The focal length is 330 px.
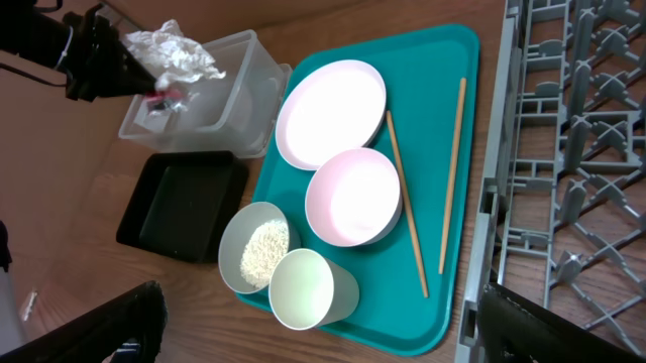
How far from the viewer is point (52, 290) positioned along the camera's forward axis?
0.766 metres

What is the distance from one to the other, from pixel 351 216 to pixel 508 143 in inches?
7.48

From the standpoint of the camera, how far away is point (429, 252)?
35.3cm

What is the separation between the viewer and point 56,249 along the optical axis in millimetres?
833

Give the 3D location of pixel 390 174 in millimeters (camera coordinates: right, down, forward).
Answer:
(79, -6, 367)

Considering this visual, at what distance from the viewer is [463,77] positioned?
1.349 ft

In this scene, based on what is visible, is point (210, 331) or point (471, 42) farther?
point (210, 331)

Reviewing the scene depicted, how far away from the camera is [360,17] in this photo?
0.561 metres

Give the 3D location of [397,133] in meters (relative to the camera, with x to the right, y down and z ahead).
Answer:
(0.102, -0.061, 0.431)

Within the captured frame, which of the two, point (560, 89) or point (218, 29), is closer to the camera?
point (560, 89)

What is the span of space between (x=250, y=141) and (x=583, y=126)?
42.1 cm

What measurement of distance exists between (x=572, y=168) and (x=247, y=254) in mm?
397

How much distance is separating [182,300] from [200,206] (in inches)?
6.33

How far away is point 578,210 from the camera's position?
25.7cm

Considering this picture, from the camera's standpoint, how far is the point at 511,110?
0.996 ft

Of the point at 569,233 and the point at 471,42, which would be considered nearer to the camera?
the point at 569,233

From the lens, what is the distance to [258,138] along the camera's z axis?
0.542 meters
